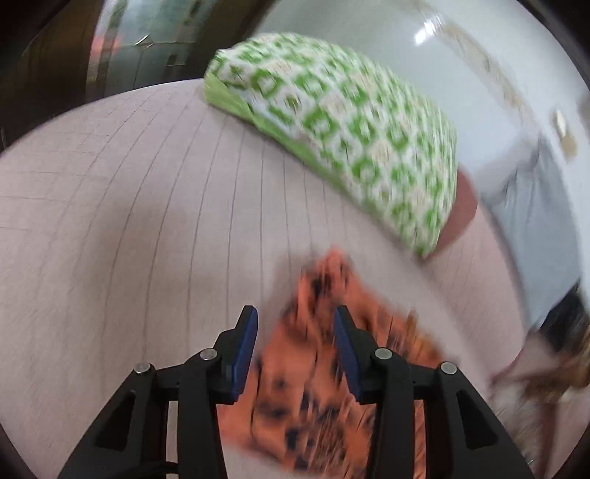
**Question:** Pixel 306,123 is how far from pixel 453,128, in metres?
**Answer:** 0.421 metres

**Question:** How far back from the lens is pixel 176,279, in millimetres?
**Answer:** 167 millimetres

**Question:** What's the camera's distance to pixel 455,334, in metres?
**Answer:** 0.441 metres

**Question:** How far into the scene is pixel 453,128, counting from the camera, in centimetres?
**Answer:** 39.7 centimetres

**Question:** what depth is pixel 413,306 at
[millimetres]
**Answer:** 357 millimetres

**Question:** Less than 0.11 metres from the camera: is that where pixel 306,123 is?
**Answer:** No

